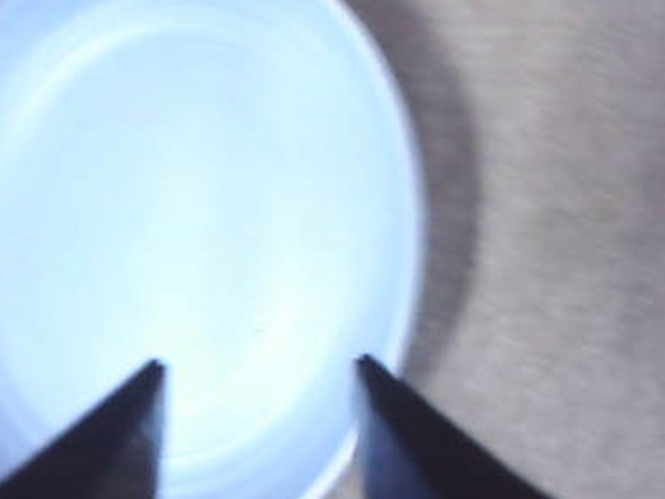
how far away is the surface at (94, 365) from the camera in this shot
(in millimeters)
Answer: It's 266 millimeters away.
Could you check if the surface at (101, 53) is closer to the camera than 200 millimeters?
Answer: No
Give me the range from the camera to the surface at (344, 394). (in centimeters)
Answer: 23.2 centimeters.
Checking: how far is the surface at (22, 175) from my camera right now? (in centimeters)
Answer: Estimated at 28.5 centimeters.
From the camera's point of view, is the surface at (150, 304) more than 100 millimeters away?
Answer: Yes
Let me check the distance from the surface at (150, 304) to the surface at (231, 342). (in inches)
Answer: Best guess: 1.3 inches.
